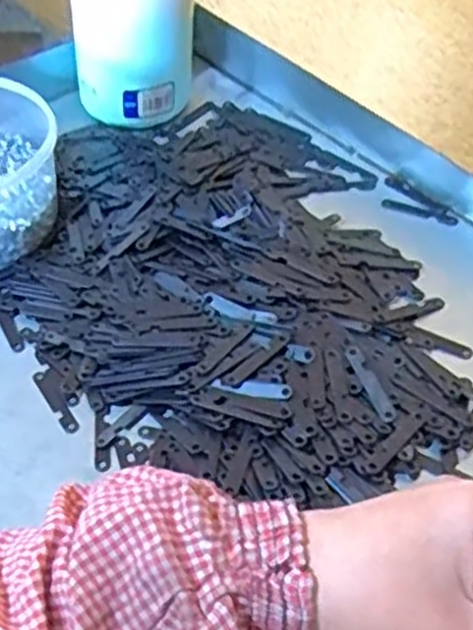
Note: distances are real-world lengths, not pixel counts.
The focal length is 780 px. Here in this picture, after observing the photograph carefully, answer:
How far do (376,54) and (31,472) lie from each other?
4.533ft

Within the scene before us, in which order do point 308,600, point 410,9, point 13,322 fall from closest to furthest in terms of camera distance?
point 308,600, point 13,322, point 410,9

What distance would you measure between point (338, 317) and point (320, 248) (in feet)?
0.224

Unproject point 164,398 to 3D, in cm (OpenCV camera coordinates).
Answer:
(-4.1, 4.8, 44.1)

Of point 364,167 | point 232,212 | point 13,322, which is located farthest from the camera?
point 364,167

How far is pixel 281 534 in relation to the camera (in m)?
0.287

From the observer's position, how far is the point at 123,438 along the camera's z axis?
0.426 m

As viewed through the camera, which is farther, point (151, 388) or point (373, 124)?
point (373, 124)

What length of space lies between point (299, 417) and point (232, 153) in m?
0.273

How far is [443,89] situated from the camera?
5.046 ft

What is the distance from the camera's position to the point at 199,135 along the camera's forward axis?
0.659 meters

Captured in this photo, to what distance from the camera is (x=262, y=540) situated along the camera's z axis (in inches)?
11.27

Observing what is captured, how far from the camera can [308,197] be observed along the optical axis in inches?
23.50

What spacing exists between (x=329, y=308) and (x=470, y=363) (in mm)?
87

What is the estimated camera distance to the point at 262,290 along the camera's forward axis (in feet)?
1.659

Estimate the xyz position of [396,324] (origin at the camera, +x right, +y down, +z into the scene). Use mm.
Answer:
(94, 9, 498)

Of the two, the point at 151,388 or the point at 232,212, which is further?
the point at 232,212

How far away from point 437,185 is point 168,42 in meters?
0.226

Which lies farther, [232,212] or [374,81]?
[374,81]

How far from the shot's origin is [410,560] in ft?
0.916

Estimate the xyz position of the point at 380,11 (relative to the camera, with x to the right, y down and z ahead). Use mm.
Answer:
(244, -525, 1592)

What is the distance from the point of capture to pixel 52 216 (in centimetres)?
56.1

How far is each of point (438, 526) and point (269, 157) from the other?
1.320 feet
